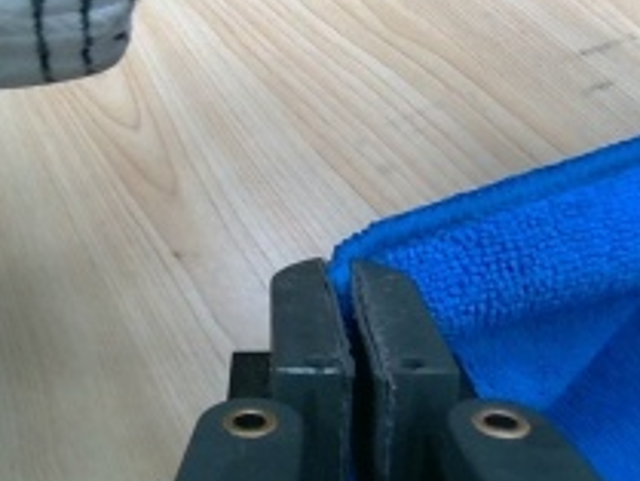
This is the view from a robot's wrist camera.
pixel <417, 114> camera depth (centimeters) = 26
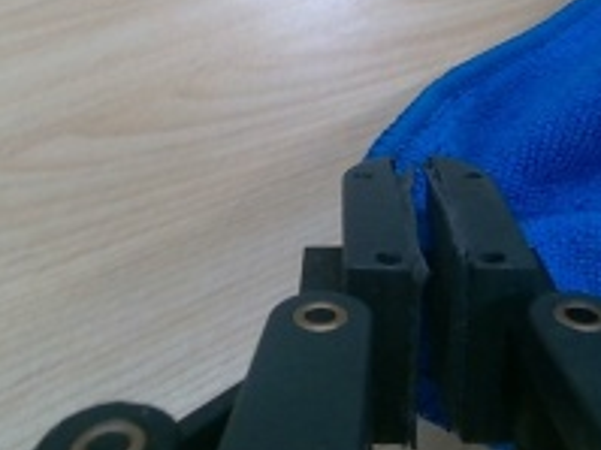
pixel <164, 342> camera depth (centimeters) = 15
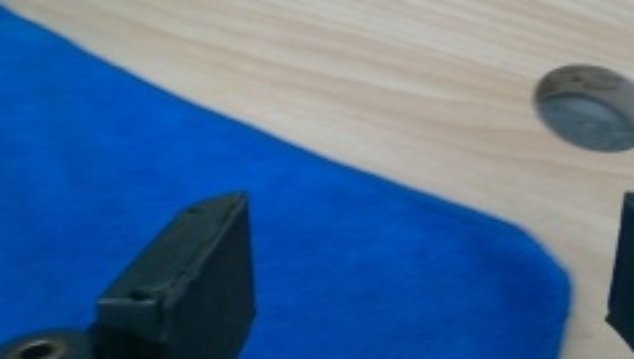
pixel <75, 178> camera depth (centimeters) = 22
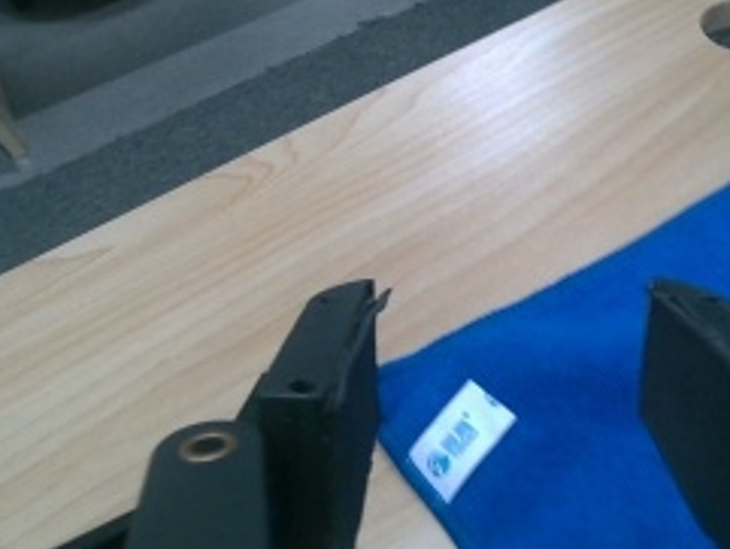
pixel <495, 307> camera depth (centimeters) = 25
